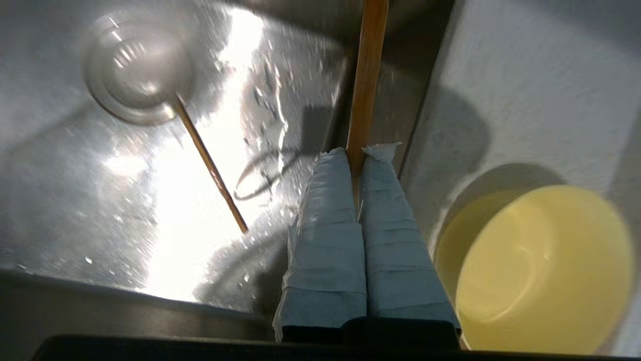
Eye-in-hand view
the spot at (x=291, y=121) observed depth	422 mm
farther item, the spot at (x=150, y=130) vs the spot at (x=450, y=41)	The spot at (x=150, y=130)
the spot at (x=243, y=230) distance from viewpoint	424 mm
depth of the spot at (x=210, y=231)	417 mm
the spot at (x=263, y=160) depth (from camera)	421 mm
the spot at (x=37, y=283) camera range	380 mm
